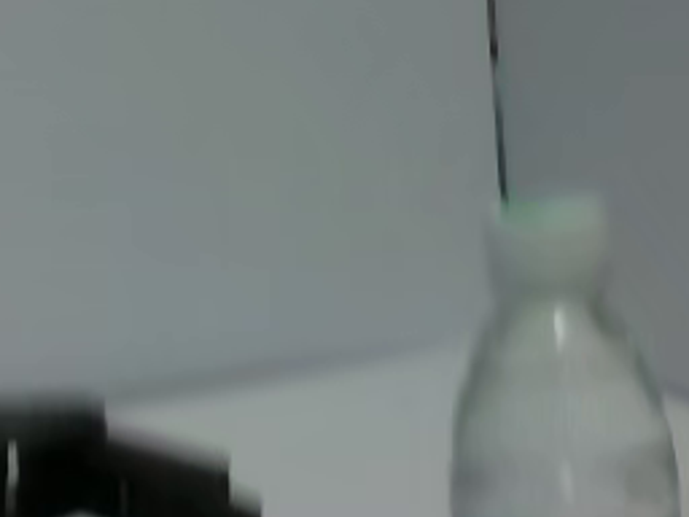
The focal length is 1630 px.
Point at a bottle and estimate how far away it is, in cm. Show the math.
Location: (563, 451)
Endpoints: (452, 485), (678, 477)
Span in pixels = sqrt((678 - 452)^2 + (485 - 477)^2) = 226 px
Actual span: about 5.8 cm
Depth = focal length * actual span / span in pixels = 1630 * 5.8 / 226 = 41.8 cm
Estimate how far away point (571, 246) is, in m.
0.411
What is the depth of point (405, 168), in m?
0.941
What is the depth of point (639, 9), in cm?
81.9
